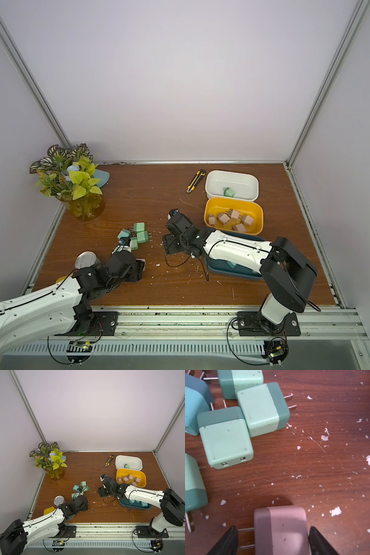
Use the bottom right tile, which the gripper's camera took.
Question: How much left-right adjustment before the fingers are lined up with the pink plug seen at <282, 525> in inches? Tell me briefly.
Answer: Roughly 0.3 in to the right for the pink plug seen at <282, 525>.

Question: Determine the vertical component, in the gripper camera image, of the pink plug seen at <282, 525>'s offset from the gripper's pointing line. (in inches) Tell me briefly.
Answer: Offset is 0.4 in up.

